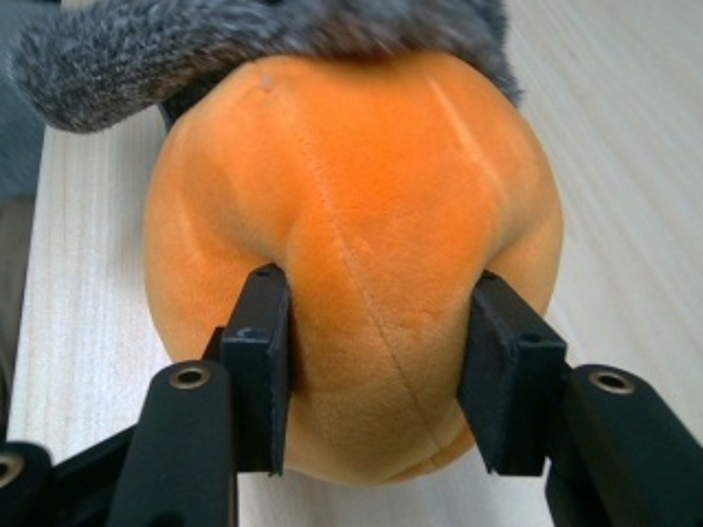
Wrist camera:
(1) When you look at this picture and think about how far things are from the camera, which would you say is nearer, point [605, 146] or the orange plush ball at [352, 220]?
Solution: orange plush ball at [352, 220]
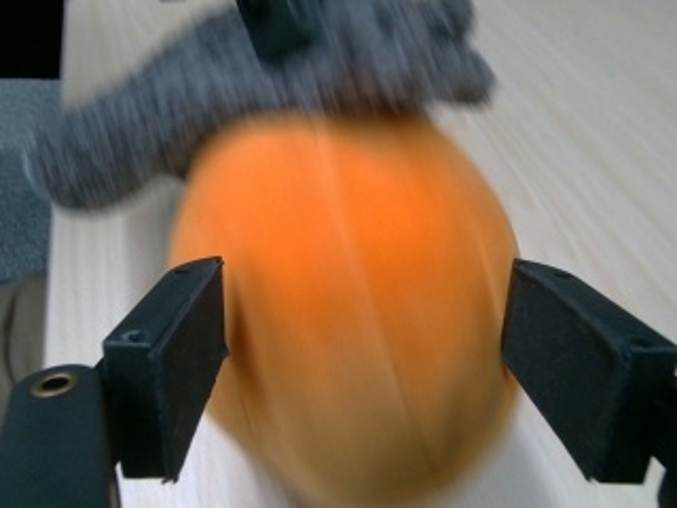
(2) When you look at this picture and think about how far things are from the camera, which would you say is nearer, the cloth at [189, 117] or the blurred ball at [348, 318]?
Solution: blurred ball
